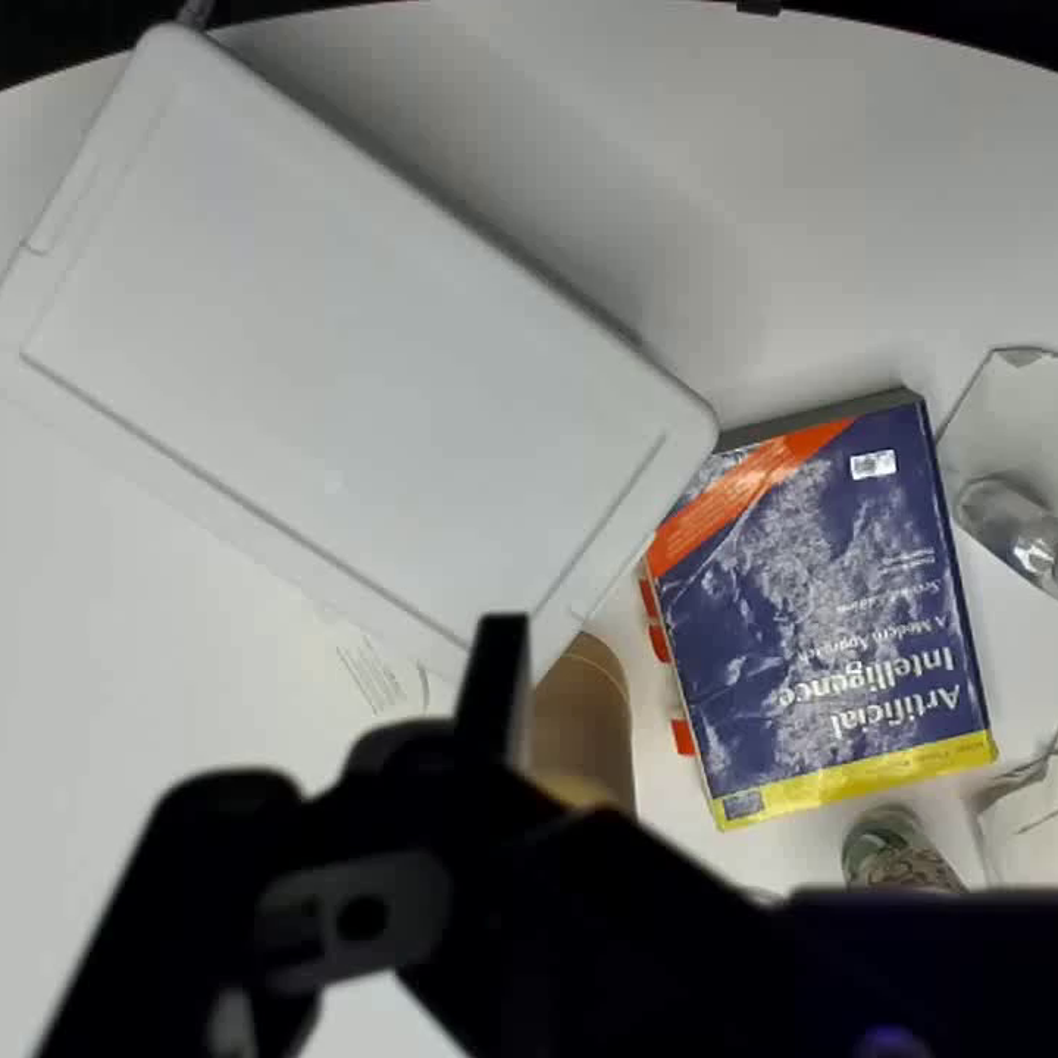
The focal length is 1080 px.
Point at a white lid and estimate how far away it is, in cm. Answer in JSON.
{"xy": [257, 321], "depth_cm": 53.1}
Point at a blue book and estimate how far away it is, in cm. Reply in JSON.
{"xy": [800, 560], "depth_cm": 64.3}
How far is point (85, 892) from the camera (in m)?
0.752
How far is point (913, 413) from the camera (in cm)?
62.5
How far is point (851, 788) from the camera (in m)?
0.683
